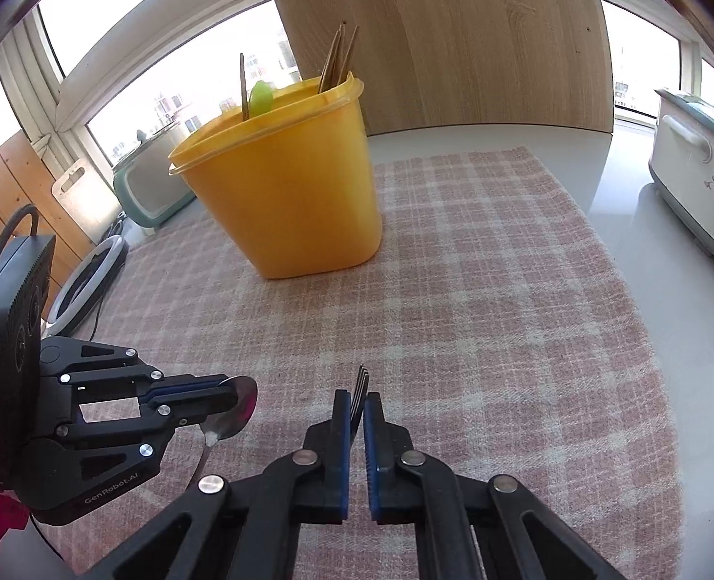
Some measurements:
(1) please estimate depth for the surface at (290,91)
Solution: I'd estimate 0.220 m.
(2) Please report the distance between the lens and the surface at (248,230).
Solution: It's 0.216 m away.
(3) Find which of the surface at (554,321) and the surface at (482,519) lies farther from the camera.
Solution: The surface at (554,321) is further away.
